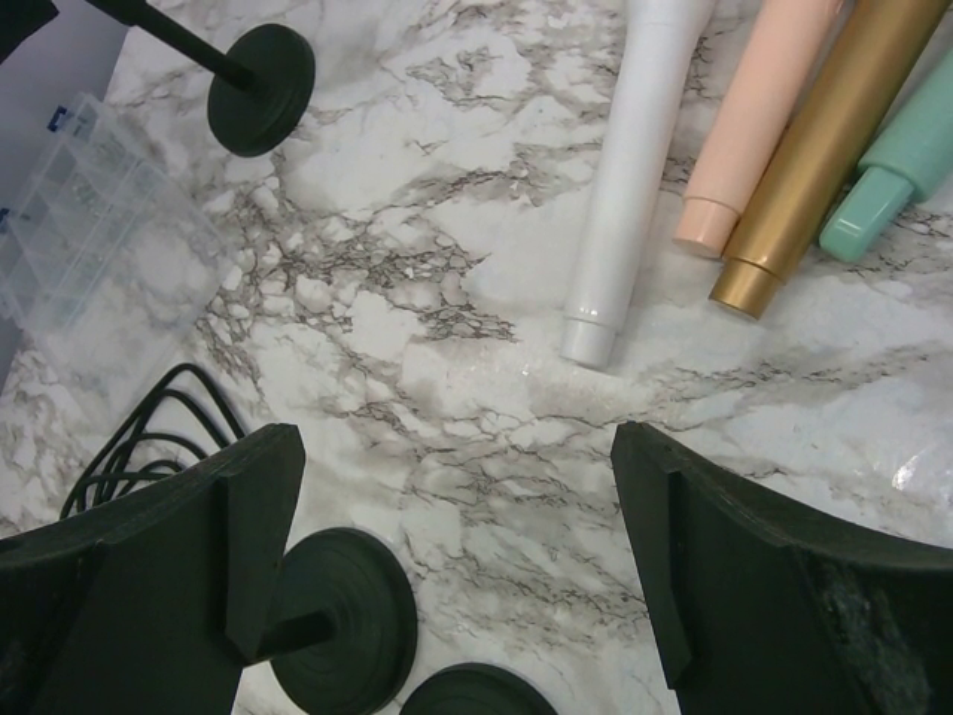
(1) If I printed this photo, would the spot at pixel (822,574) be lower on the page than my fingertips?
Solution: Yes
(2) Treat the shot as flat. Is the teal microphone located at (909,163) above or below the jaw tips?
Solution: Above
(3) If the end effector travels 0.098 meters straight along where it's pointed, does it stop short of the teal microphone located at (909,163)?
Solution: Yes
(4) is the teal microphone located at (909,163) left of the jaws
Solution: No
